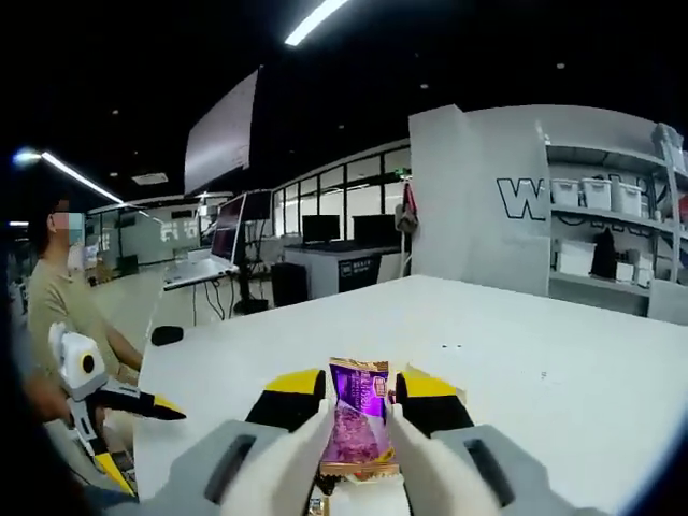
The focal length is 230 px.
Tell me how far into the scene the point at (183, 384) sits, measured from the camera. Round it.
0.3 meters

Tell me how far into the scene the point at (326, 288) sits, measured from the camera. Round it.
2.4 meters

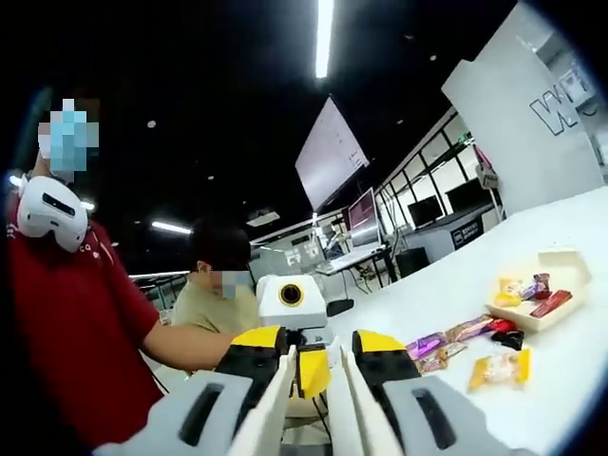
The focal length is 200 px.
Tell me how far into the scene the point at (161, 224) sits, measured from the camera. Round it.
3.1 meters

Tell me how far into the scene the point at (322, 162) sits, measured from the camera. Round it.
0.9 meters

